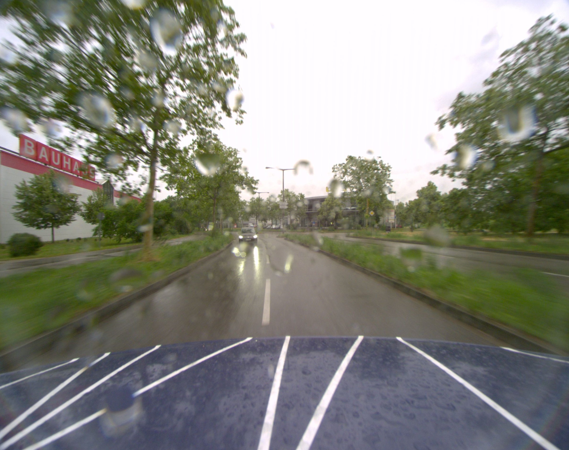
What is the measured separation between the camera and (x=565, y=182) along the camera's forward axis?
17534 millimetres

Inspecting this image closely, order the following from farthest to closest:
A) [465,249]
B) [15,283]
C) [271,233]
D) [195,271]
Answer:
[271,233] > [465,249] > [195,271] > [15,283]

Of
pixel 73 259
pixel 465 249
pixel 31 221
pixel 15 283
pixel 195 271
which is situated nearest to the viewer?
pixel 15 283

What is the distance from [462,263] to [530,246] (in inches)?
168

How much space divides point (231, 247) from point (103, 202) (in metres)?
22.5

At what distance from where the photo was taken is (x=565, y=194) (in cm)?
1808

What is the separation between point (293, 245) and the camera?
18.8 metres

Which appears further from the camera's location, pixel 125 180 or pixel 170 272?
pixel 125 180

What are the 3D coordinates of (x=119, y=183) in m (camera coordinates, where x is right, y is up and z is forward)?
(-8.65, 2.15, 11.53)

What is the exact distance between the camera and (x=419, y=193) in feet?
151

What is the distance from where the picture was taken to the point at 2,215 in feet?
68.6

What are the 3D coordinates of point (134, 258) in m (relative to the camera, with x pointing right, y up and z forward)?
(-6.41, -1.45, 9.34)

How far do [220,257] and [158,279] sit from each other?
6123 millimetres

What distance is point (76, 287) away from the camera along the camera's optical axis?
4830 millimetres

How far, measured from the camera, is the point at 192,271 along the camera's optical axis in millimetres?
8715

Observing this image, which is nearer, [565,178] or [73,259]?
[73,259]

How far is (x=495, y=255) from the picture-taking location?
10.00 metres

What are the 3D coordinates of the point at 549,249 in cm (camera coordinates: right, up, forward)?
(1129, -103, 898)

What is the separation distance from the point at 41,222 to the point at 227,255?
20565 millimetres

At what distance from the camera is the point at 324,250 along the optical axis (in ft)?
41.0

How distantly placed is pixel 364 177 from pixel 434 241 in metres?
13.4

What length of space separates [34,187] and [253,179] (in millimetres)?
20382

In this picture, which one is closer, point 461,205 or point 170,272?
point 170,272
